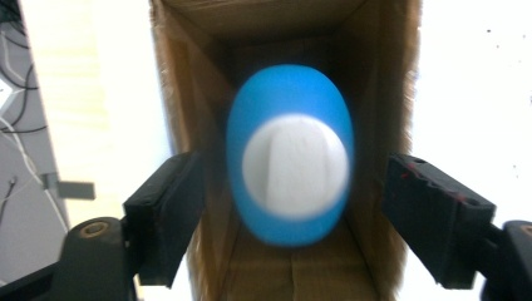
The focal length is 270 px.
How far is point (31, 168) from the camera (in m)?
1.078
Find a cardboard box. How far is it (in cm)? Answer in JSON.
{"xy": [210, 60], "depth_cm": 17.5}
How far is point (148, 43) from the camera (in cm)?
27.3
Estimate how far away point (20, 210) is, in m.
1.121
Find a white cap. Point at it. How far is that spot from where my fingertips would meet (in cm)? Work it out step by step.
Where the fingertips would meet: pixel (289, 169), depth ≈ 11.4 cm
White cap: pixel (296, 161), depth ≈ 9.7 cm
Ahead = object depth − fingertip depth = 9.7 − 11.4 = -1.7 cm
Right of the fingertips ≈ 0.1 cm
Down from the fingertips ≈ -0.4 cm
Straight-line distance = √(ahead² + right² + down²) = √((-1.7)² + 0.1² + (-0.4)²) = 1.7 cm
